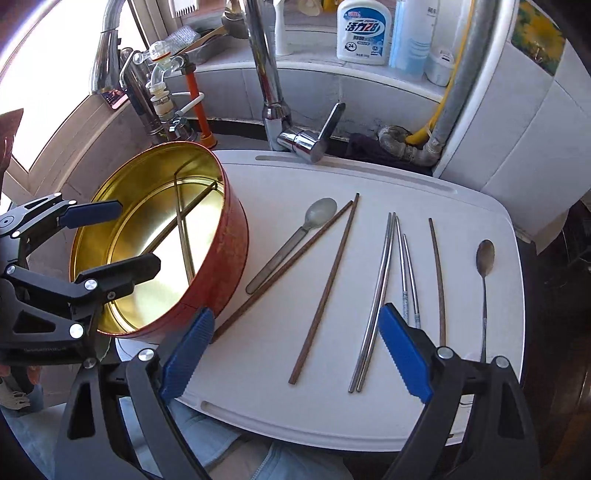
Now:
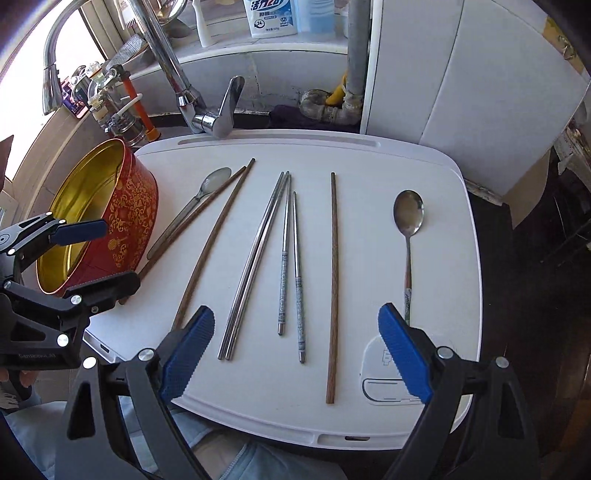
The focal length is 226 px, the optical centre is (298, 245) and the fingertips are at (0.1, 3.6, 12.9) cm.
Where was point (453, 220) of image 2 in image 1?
[509, 265]
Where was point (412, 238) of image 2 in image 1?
[486, 277]
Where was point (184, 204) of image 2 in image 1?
[288, 234]
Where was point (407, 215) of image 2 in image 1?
[485, 261]
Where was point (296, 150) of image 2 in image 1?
[389, 189]
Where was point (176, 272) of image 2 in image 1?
[290, 310]
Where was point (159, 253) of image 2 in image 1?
[263, 288]
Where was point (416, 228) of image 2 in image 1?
[489, 270]
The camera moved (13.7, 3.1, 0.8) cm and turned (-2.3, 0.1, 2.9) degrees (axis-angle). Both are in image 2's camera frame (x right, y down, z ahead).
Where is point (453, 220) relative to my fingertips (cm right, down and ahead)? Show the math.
Match in image 1: (509, 265)
Lens distortion: too large to triangulate
Depth: about 22.8 cm
Right of the camera: about 19.0 cm
Down from the camera: about -3.1 cm
Offset = (right, down, depth) - fingertips = (19.0, -3.1, 22.8) - (0.1, 3.6, 12.9) = (18.9, -6.7, 9.9) cm
Would the fingertips close on that exact spot? no
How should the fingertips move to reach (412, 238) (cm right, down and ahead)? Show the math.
Match in image 1: (486, 277)
Lens distortion: too large to triangulate
Depth: about 22.5 cm
Right of the camera: about 12.5 cm
Down from the camera: about -0.8 cm
Offset = (right, down, depth) - fingertips = (12.5, -0.8, 22.5) - (0.1, 3.6, 12.9) = (12.4, -4.4, 9.6) cm
Would the fingertips close on that exact spot? no
